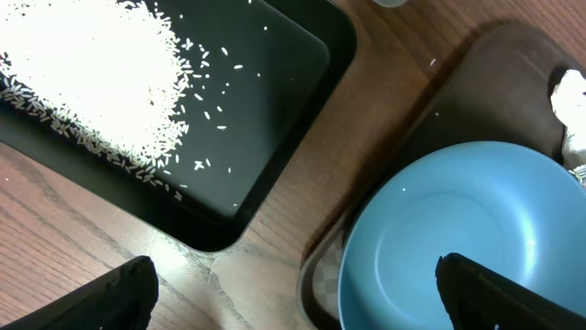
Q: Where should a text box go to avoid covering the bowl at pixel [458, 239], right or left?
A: left
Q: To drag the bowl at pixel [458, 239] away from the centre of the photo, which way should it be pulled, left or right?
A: right
